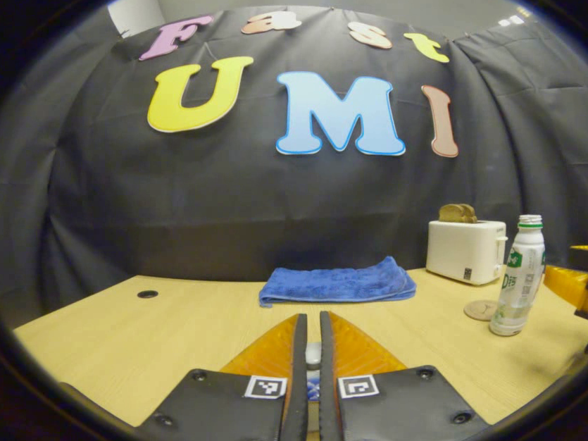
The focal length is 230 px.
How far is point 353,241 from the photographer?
2.040 ft

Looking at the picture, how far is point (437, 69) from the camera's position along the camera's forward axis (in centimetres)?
59.9

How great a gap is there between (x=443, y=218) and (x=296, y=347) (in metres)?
0.64

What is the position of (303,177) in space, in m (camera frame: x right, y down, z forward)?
(0.026, -0.133, 0.598)

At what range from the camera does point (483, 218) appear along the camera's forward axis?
60.9 centimetres

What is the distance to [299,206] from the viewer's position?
602mm

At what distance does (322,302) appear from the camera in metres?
0.48

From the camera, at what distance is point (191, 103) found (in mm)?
579

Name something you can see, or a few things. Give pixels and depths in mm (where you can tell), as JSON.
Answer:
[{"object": "teapot lid", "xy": [313, 355], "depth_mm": 82}, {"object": "bottle", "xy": [517, 276]}]

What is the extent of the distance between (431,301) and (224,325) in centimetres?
44.0

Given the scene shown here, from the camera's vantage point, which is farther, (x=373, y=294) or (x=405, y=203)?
(x=405, y=203)

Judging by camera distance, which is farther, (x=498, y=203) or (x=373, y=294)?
(x=498, y=203)

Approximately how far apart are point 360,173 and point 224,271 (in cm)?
51.0

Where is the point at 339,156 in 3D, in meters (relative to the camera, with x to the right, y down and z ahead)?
(0.126, -0.203, 0.597)

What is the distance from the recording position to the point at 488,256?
37.7 cm

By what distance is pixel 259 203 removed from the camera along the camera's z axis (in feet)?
1.97

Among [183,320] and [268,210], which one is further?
[268,210]

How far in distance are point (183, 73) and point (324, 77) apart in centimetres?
51.2
